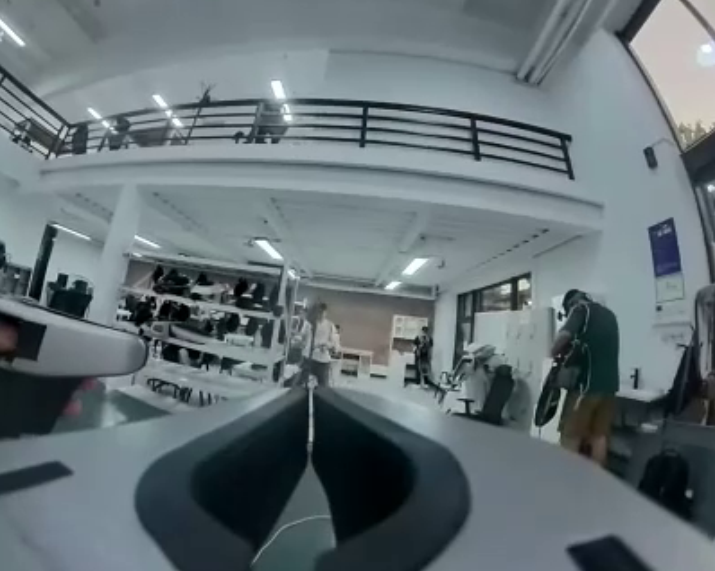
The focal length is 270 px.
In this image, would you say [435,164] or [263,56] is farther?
[263,56]

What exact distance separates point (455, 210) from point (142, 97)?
6.51 meters

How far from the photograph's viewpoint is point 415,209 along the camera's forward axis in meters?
2.68

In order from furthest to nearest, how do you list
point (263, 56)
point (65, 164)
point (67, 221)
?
point (67, 221)
point (263, 56)
point (65, 164)

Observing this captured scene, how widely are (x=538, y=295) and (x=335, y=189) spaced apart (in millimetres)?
3146

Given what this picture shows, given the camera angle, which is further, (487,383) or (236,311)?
(487,383)

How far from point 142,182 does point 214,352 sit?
7.104ft

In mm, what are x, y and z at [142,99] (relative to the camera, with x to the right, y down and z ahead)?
(-4539, -3987, 3895)

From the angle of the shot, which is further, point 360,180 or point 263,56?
point 263,56

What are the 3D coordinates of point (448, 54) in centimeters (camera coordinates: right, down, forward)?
(142.1, -318.9, 303.7)

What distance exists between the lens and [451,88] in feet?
9.88

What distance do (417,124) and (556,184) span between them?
1637 mm

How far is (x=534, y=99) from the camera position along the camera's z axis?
3033 millimetres

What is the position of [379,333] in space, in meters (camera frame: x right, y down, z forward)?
(0.613, 1.285, 7.396)

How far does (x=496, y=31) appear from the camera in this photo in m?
2.88

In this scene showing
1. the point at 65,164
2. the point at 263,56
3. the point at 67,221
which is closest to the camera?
the point at 65,164

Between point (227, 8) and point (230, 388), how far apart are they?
5.13 m

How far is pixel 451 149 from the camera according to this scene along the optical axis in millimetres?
2751

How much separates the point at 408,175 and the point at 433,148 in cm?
60.7

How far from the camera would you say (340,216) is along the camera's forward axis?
137.32 inches

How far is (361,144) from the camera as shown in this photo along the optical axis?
268.0cm

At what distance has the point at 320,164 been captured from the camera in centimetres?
245.0

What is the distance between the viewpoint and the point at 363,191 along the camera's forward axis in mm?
2469
